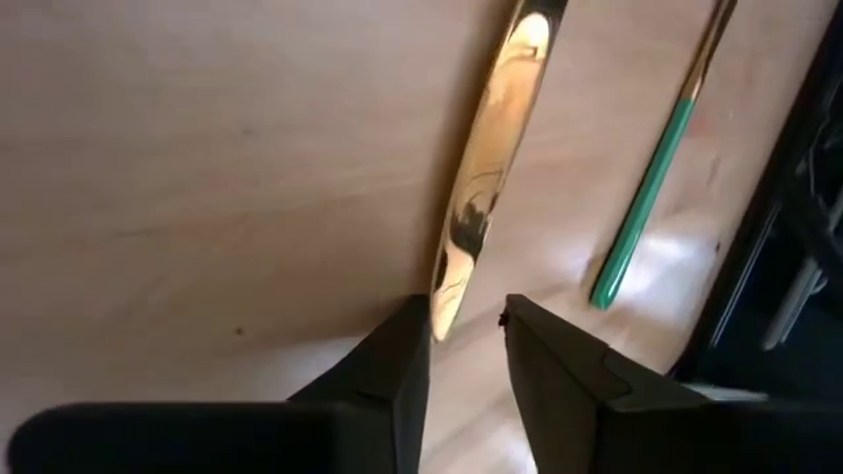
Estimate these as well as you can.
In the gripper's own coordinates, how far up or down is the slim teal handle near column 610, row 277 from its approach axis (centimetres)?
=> Down: 2.3 centimetres.
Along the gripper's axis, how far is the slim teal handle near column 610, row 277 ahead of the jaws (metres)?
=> 0.072 metres.
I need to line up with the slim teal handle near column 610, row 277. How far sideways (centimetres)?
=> Right: 7.0 centimetres.
